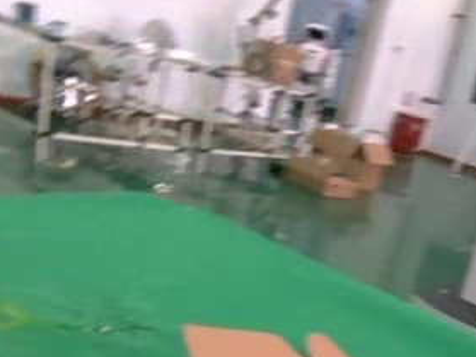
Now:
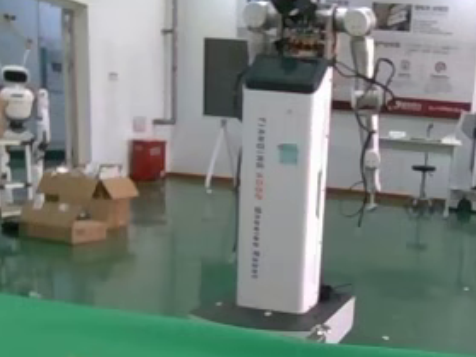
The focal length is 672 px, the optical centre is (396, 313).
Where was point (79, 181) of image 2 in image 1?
[343, 140]
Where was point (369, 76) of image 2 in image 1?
out of view
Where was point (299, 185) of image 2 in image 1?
out of view
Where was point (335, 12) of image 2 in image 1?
out of view
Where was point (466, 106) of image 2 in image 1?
out of view
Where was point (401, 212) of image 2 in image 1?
out of view
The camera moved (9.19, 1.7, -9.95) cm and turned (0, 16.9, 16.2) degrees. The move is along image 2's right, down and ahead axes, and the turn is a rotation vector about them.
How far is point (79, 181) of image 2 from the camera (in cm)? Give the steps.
Match in image 1: (343, 140)
Lens distortion: small
Without the rotation = (343, 140) rotated by (0, -16.9, -16.2) degrees = (83, 179)
Shift in x = 83 - 79 = 4 px, too small to triangulate
Depth by eye ~ 485.2 cm
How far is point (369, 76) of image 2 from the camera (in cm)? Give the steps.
Match in image 1: out of view, so can't triangulate
Depth by eye ~ 264.3 cm
